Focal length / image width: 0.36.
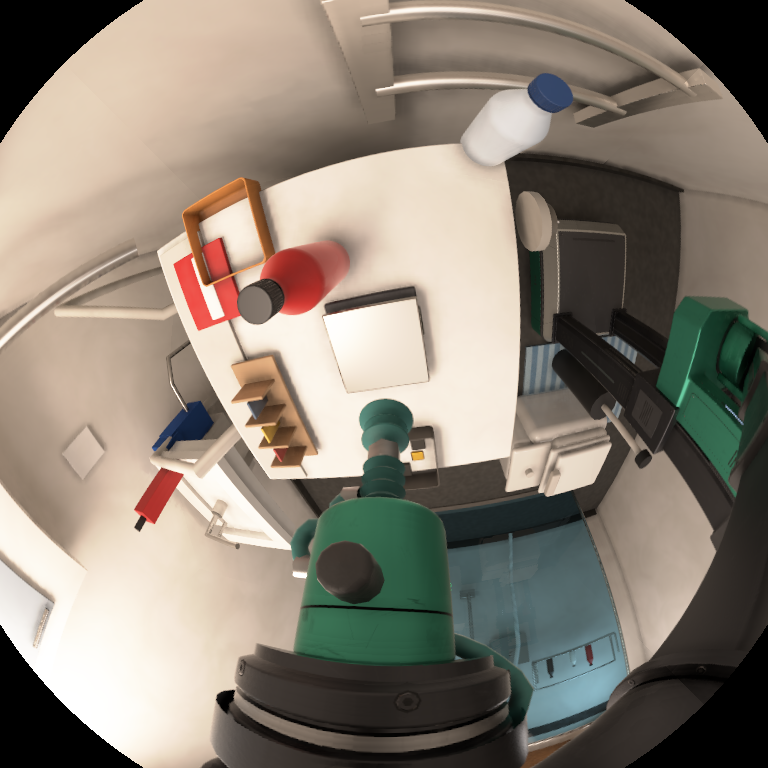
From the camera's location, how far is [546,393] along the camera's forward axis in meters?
1.406

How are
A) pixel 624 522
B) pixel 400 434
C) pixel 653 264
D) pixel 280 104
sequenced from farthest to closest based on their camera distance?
pixel 624 522 > pixel 653 264 > pixel 280 104 > pixel 400 434

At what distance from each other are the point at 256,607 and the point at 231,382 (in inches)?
62.55

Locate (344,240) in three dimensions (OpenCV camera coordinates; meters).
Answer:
(-0.057, -0.206, 0.352)

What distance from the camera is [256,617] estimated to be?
1099mm

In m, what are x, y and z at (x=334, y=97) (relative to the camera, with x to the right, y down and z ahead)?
(-0.094, -0.544, 0.306)

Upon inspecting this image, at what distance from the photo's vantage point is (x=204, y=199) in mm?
282

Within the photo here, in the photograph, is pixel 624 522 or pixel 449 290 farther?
pixel 624 522

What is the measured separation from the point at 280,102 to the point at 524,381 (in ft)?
5.203

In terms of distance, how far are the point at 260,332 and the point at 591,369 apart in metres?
0.999

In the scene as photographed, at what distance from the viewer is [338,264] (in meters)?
0.302

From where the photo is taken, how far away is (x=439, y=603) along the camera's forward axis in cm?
4.7

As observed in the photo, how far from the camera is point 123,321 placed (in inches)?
29.30

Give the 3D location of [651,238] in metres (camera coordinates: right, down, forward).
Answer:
(1.557, -0.847, 0.869)

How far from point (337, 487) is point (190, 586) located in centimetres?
137.4

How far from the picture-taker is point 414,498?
6.822 ft

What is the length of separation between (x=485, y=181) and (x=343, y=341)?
0.319 meters

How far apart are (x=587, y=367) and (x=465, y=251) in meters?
0.767

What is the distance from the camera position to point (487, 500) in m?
2.062

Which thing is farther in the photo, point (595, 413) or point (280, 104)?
point (595, 413)

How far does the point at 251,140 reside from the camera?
384 mm

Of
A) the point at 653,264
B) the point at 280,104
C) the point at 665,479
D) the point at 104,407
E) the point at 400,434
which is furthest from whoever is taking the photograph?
the point at 665,479

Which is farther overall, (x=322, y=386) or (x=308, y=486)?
(x=308, y=486)
